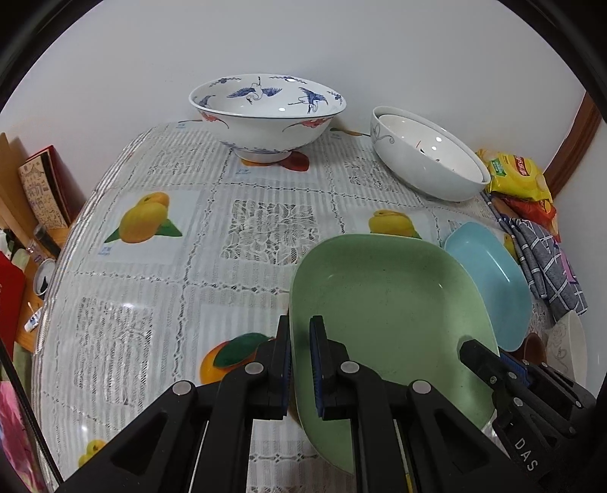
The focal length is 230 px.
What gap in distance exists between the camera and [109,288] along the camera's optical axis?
146 millimetres

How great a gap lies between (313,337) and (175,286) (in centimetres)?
12.0

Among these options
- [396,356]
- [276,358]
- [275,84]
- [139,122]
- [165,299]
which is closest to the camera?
[276,358]

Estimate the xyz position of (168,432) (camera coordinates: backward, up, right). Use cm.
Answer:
(-4.3, -4.6, -3.6)

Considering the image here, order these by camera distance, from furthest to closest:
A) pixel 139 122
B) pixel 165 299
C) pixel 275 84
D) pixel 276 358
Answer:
pixel 139 122, pixel 275 84, pixel 165 299, pixel 276 358

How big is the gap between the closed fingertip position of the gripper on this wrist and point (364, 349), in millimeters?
43

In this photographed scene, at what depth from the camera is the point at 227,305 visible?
160mm

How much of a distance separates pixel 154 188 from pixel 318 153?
0.207 m

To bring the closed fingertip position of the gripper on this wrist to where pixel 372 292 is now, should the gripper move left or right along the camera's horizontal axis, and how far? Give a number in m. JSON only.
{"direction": "right", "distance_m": 0.049}

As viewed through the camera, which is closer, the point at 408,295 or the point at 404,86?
the point at 408,295

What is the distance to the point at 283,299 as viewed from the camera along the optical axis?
0.553ft

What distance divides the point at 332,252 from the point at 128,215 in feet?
0.668

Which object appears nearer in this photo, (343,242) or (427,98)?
(343,242)

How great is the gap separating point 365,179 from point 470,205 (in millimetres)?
199

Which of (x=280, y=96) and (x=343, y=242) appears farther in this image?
(x=280, y=96)

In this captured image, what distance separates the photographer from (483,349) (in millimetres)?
108

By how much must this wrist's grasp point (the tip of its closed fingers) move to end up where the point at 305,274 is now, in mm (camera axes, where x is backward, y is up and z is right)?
(-7, 28, 3)

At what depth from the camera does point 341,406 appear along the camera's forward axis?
0.064 m

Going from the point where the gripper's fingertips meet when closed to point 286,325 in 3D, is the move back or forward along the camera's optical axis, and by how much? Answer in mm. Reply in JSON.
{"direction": "back", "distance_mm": 26}

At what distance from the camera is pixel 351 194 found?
244 mm

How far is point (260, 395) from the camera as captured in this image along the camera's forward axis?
0.068 metres

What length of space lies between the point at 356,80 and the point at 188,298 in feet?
1.213

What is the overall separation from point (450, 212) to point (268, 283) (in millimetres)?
250

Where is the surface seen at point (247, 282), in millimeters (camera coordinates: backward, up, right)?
(-171, -14, -39)

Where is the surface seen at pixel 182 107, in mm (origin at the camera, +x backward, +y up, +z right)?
(-280, 253, -191)

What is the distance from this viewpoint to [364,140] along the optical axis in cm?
33.2

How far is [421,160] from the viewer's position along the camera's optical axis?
21.1cm
